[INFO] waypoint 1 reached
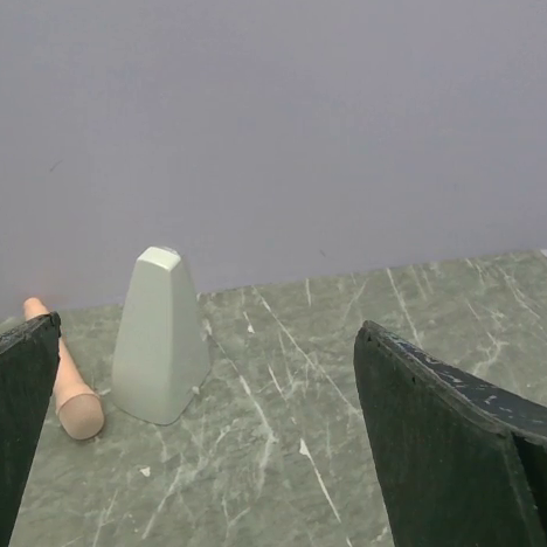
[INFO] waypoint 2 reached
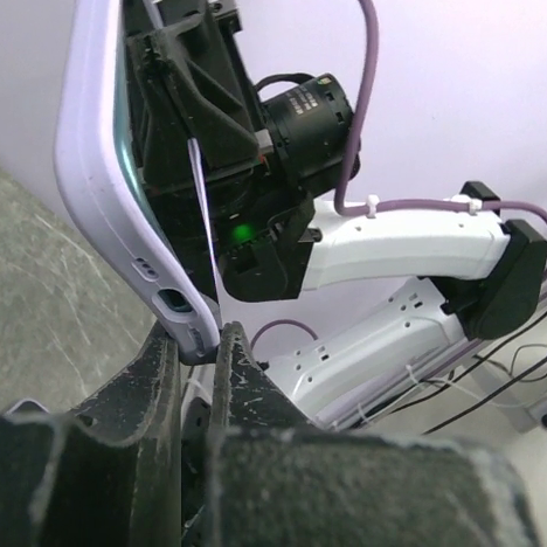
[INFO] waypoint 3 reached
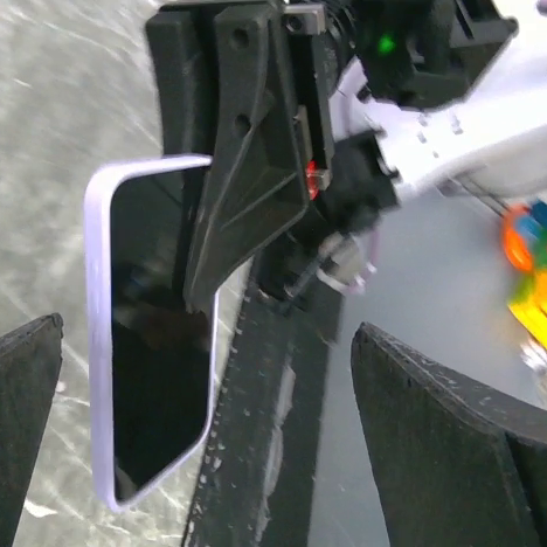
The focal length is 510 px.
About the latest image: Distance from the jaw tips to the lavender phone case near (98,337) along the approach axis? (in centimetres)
about 1.6 centimeters
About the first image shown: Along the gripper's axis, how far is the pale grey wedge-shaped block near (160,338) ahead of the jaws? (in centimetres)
about 19.6 centimeters
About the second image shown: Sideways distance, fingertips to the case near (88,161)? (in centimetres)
left 1.7 centimeters
